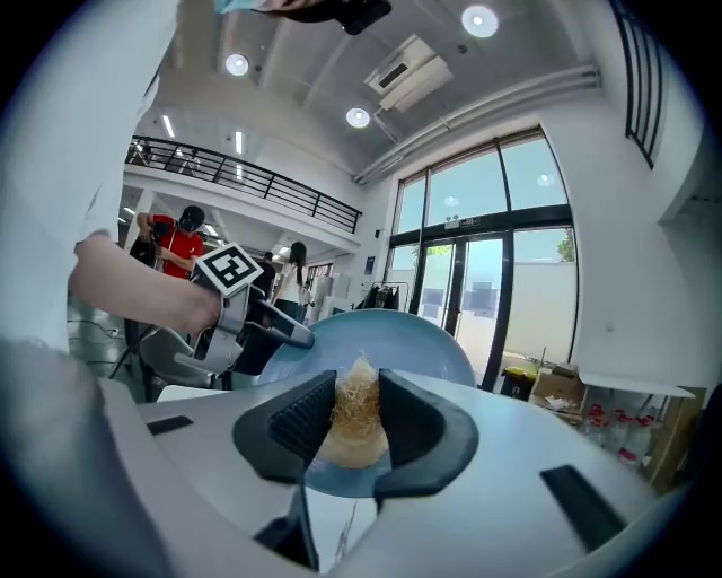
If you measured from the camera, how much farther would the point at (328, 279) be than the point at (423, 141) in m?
1.87 meters

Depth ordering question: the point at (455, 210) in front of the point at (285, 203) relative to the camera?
yes

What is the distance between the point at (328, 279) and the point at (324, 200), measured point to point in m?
2.16 meters

